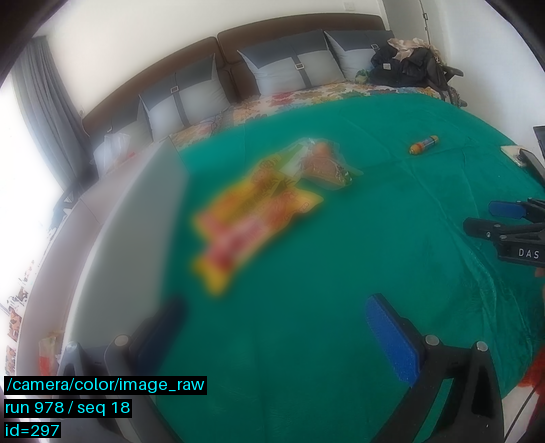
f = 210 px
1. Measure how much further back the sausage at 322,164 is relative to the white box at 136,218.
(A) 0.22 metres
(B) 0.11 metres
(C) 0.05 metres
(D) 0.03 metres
C
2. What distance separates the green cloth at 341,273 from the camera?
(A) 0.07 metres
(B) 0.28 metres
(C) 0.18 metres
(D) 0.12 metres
C
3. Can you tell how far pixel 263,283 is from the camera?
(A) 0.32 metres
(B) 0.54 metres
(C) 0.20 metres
C
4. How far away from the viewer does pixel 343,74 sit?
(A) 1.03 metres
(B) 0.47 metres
A
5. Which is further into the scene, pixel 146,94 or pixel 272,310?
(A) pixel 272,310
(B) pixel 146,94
B
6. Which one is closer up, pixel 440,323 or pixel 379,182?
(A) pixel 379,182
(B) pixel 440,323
B
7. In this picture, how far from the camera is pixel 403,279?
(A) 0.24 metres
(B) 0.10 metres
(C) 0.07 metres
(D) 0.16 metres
D
